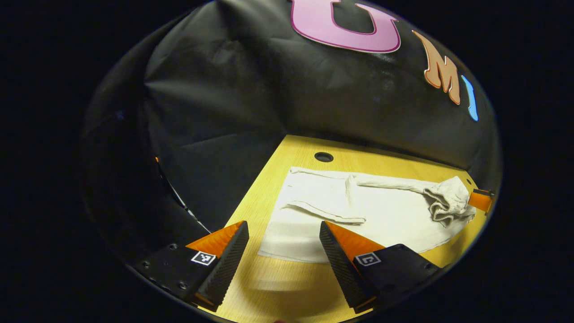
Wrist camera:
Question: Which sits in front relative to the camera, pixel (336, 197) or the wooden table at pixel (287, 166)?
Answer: That would be pixel (336, 197).

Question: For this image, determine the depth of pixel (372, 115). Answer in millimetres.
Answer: Roughly 326 mm.

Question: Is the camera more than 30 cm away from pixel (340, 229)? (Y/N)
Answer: N.

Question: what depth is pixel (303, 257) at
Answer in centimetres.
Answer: The depth is 15.3 cm.

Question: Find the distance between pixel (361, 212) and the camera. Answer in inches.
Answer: I'd say 7.9 in.

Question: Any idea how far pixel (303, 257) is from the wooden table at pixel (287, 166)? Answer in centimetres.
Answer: Best guess: 22.4 cm.

